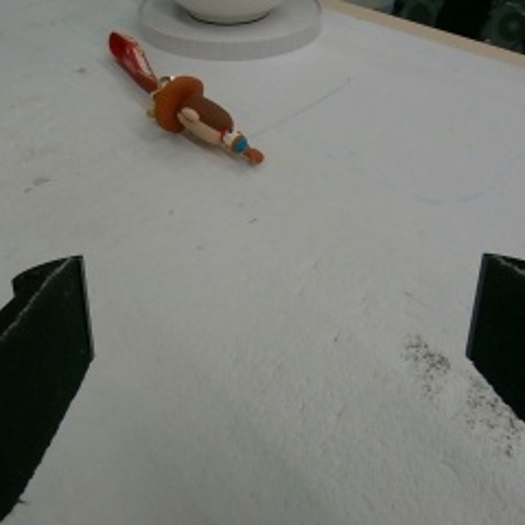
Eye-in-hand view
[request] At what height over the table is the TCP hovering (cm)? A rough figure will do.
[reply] I'd estimate 8 cm.
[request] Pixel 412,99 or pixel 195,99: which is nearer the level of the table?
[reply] It's pixel 412,99.
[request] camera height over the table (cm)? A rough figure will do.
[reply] It's 16 cm up.
